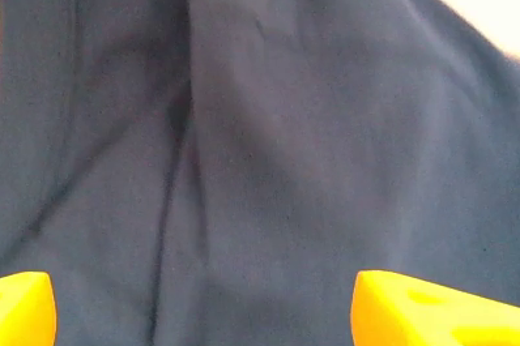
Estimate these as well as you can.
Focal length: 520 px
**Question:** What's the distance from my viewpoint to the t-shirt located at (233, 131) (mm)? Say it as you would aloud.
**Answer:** one hundred sixty-five millimetres

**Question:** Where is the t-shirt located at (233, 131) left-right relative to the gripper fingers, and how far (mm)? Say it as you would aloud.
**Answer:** right by ten millimetres

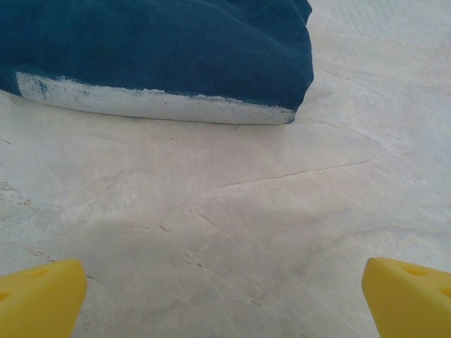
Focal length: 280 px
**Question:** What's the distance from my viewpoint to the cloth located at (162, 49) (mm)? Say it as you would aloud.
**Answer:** one hundred sixty-six millimetres

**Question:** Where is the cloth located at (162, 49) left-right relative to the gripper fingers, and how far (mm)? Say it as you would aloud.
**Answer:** left by thirty-six millimetres

